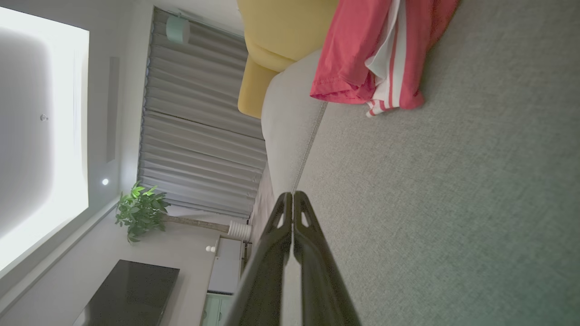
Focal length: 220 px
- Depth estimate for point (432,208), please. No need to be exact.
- Roughly 14 cm from the viewpoint.
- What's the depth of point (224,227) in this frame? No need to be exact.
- That's 362 cm.
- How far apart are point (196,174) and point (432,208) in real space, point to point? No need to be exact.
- Straight line: 413 cm.
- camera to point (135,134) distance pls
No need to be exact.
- It's about 340 cm away.
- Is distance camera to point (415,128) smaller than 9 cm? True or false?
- False.
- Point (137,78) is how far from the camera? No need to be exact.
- About 310 cm.
